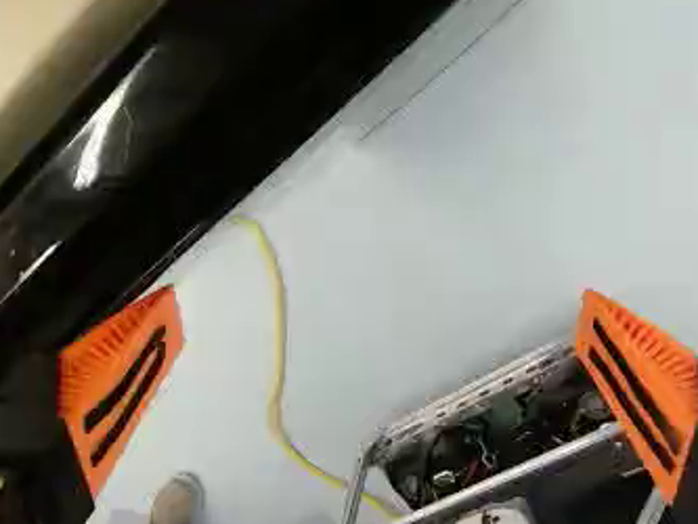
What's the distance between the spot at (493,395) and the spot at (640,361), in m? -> approximately 0.871 m
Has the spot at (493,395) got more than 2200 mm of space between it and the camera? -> no
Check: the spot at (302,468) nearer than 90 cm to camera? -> no
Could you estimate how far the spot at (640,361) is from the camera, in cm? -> approximately 14.0 cm
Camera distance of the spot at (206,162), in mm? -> approximately 144 mm
